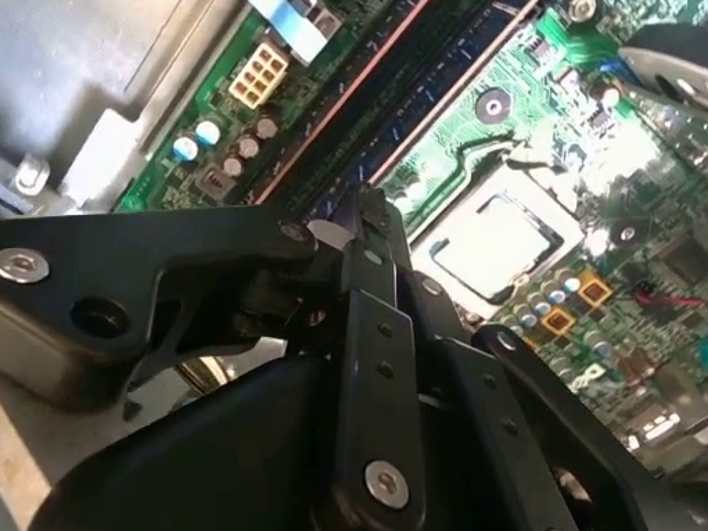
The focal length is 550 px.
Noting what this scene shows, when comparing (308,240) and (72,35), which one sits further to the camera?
(72,35)

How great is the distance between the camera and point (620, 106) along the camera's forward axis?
0.605 feet

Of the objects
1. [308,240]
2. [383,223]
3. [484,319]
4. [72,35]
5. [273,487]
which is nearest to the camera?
[273,487]

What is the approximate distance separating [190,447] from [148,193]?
0.15m

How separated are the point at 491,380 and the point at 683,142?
0.12 meters

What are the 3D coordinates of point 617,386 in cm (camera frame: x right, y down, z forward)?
(11.9, 5.5, 25.0)

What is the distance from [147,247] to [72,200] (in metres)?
0.14

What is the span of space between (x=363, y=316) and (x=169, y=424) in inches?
1.51

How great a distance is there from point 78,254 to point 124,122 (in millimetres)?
131

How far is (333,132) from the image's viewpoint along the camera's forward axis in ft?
0.59

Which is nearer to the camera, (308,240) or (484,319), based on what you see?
(308,240)

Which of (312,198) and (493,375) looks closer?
(493,375)

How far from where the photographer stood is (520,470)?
0.246 feet

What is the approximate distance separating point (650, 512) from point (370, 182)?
0.371ft

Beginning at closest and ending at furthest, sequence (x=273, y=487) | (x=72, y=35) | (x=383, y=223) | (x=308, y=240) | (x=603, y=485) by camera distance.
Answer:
(x=273, y=487) → (x=603, y=485) → (x=308, y=240) → (x=383, y=223) → (x=72, y=35)

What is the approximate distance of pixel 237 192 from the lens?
0.19 metres

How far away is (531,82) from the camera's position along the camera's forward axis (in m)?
0.18

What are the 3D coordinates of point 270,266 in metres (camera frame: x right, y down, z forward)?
(-0.016, 0.000, 0.103)

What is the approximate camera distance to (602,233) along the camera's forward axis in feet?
0.69

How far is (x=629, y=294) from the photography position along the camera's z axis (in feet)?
0.73

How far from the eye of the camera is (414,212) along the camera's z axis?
0.20m

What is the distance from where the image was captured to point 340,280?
0.11 metres

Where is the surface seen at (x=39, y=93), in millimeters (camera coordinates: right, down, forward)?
(-115, -63, 196)
